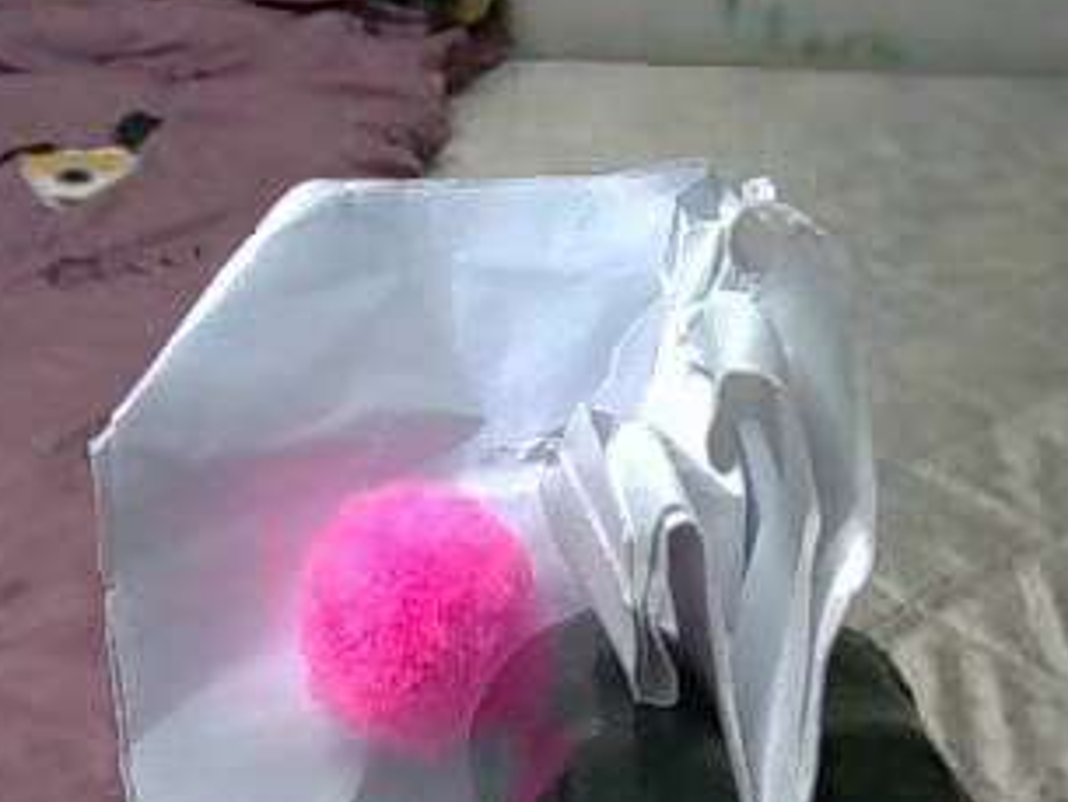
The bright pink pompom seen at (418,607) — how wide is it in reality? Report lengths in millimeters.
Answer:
17 mm
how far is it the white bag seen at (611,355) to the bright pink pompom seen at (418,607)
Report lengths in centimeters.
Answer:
2.5 cm
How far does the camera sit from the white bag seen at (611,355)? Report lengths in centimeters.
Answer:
10.9 cm
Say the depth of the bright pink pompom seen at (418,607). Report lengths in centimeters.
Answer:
10.3 cm
